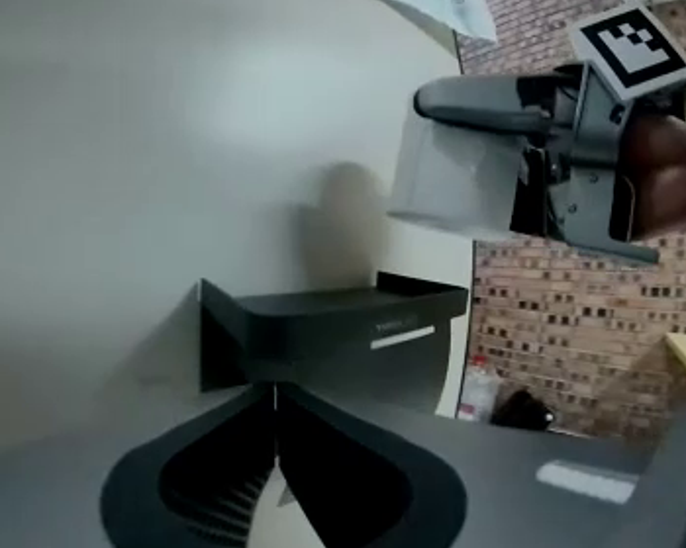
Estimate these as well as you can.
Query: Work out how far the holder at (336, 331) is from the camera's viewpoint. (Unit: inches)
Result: 6.1 inches
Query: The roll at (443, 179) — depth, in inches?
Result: 7.7 inches
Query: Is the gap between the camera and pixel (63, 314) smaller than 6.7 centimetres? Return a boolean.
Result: false
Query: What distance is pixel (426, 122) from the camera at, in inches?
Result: 7.6 inches
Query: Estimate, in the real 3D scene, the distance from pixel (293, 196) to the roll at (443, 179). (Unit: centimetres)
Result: 12.2 centimetres
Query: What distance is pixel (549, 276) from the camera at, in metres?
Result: 1.755 metres
